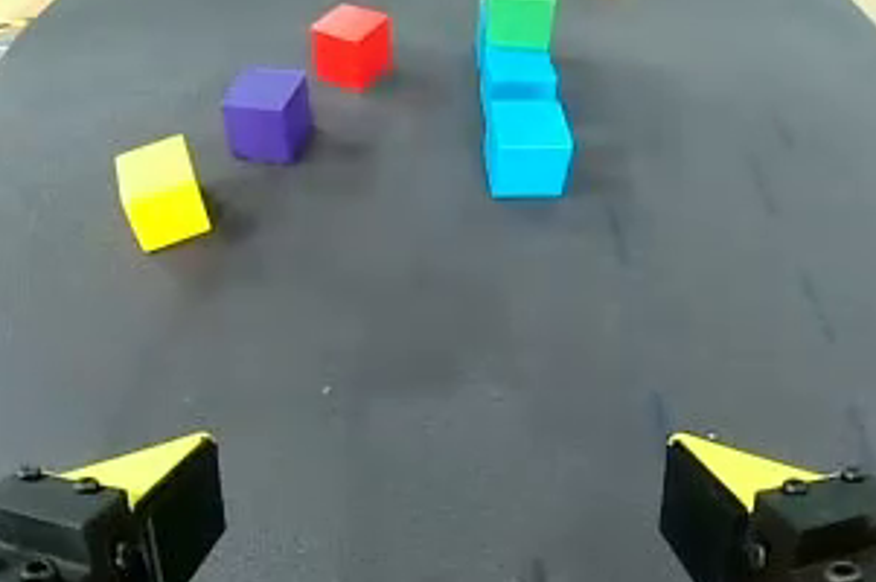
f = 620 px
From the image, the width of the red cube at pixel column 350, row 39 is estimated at 4.0 cm.
